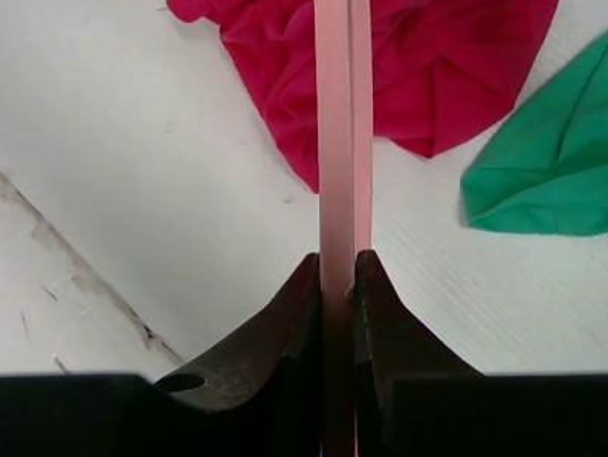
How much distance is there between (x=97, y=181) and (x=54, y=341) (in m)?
0.102

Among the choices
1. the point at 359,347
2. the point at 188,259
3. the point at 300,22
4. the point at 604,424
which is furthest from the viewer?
the point at 188,259

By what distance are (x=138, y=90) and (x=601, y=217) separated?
0.915 ft

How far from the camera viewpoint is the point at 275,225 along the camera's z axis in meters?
0.359

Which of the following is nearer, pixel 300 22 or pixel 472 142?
pixel 300 22

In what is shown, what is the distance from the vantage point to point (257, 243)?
14.27 inches

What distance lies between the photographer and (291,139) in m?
0.313

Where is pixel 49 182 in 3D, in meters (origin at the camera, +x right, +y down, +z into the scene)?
(-0.158, -0.029, 0.391)

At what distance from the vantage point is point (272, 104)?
1.033 ft

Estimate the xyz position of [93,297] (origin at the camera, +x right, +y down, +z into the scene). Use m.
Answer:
(-0.127, 0.041, 0.385)

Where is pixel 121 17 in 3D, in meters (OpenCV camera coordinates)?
(-0.112, -0.130, 0.376)

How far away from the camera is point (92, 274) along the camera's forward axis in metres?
0.385

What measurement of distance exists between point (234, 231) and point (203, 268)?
0.029 m

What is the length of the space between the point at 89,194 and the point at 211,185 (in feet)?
0.260

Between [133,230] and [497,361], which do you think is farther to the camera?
[133,230]

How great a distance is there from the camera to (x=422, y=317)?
34.2 cm

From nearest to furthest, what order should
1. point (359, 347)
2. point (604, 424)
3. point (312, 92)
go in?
point (604, 424) < point (359, 347) < point (312, 92)

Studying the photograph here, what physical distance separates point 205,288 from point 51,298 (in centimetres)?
9.9

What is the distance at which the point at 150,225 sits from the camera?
0.377 meters

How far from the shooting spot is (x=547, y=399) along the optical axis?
0.106ft

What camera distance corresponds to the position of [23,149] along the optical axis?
395 mm

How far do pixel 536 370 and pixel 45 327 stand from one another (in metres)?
0.295

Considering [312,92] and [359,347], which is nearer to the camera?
[359,347]
